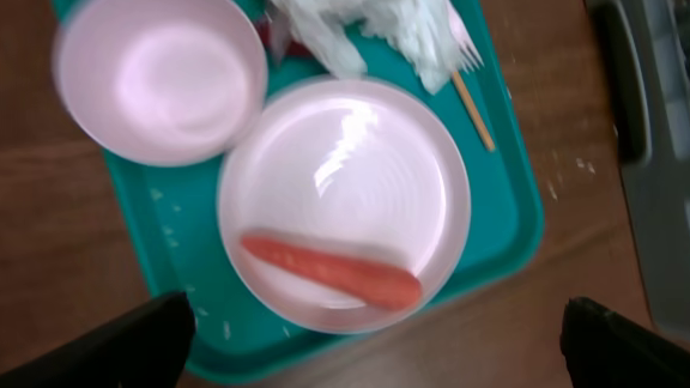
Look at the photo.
Prompt: To move the teal tray at column 165, row 195 toward the middle of the image, do I slide it left or right?
Response: right

Prompt: Suppose a sheet of paper hides the photo's left half. Would most of the teal tray at column 165, row 195 be hidden?
Response: yes

